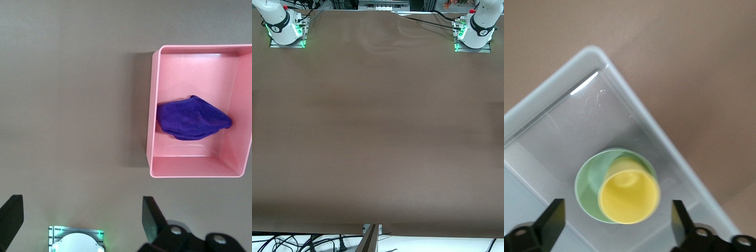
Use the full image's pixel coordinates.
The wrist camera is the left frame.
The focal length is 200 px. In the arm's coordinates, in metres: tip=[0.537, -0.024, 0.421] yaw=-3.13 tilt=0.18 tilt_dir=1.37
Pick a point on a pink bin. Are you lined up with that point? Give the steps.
Pink bin: pixel (155, 105)
Spot straight below the gripper: (98, 104)
Offset right in the picture ≈ 0.135 m
Offset up in the picture ≈ 0.012 m
Picture right, in the arm's axes = (cos(yaw), sin(yaw)) = (cos(-3.13), sin(-3.13)) = (-1.000, -0.012)
Picture up, in the arm's axes = (-sin(yaw), cos(yaw)) = (0.012, -1.000)
Move = offset right × picture right + offset up × picture up = 0.135 × (-1.000, -0.012) + 0.012 × (0.012, -1.000) = (-0.135, -0.014) m
Goal = tip + move = (0.537, -0.024) + (-0.135, -0.014) = (0.402, -0.038) m
Length of the move = √((-0.135)² + (-0.014)²) = 0.136 m
Lined up (within 0.02 m)? 0.136 ≥ 0.02, so no
